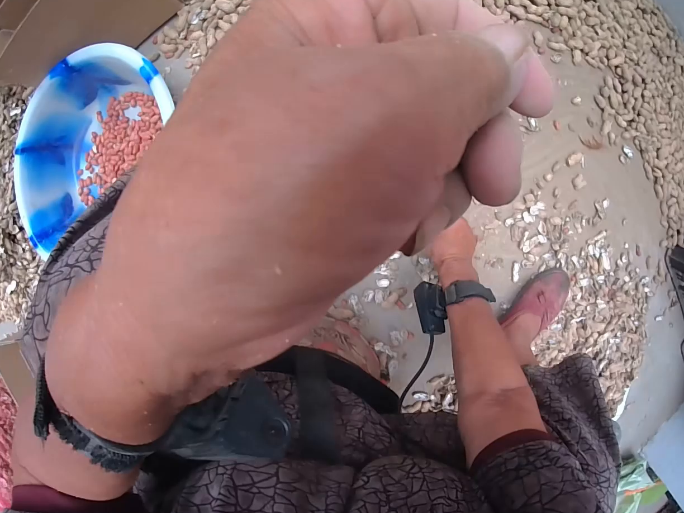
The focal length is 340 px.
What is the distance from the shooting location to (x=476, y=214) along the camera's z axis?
53.8cm

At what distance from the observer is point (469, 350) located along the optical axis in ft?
1.119

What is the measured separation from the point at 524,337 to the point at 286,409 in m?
0.391

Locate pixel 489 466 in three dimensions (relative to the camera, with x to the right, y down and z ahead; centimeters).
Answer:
(12.0, 17.2, 22.4)

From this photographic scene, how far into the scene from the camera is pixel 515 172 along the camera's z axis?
6.7 centimetres

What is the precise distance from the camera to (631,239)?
0.519m

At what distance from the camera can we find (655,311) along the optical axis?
551 millimetres

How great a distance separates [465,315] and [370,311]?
0.221 meters

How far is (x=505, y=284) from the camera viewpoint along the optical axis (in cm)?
56.0

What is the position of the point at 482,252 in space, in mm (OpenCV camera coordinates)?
(237, -8, 549)

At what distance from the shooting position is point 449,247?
1.440ft

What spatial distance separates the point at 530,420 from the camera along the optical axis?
0.252 metres

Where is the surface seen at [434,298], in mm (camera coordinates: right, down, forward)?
(116, 53, 422)

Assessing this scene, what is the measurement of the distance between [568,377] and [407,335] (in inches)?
11.53

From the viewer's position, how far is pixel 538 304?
0.504 metres
